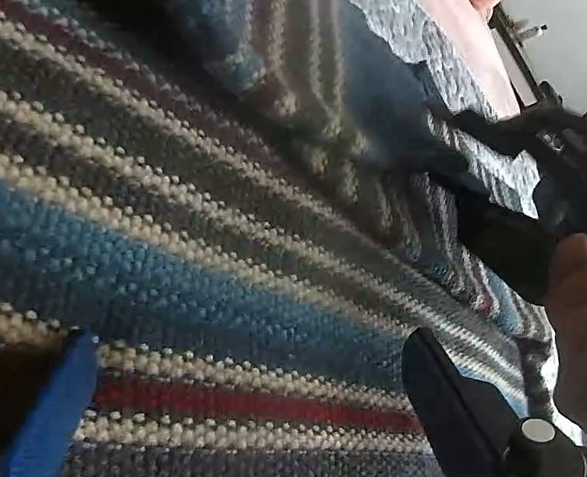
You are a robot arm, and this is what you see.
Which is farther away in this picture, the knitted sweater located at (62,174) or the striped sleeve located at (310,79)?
striped sleeve
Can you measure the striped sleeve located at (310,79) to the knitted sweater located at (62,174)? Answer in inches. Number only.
4.9
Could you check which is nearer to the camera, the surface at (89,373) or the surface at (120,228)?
surface at (89,373)
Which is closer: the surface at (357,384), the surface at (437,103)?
surface at (357,384)
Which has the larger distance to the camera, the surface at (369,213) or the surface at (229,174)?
surface at (369,213)
